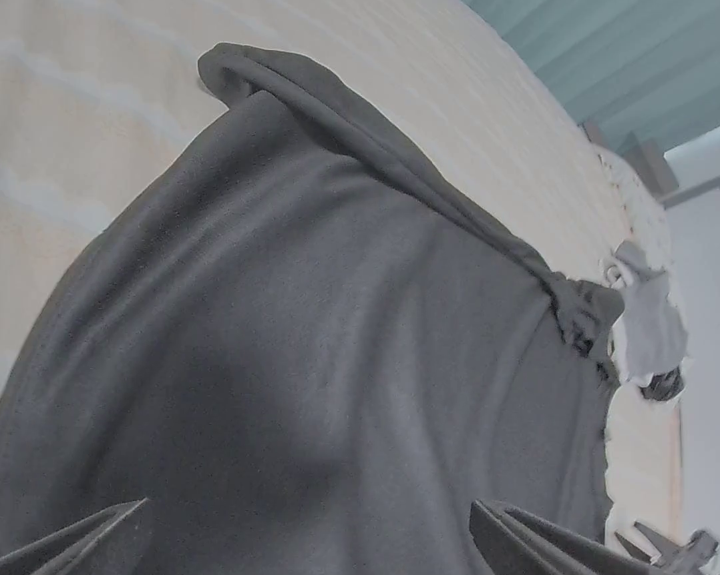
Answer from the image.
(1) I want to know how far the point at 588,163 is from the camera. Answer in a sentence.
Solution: It's about 37.7 inches away.
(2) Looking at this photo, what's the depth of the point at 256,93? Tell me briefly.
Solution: 7.5 inches from the camera.
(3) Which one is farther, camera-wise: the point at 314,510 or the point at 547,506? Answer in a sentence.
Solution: That's the point at 547,506.
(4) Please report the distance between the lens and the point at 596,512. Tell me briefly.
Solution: 13.4 inches.
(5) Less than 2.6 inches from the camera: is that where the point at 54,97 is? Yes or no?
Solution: No
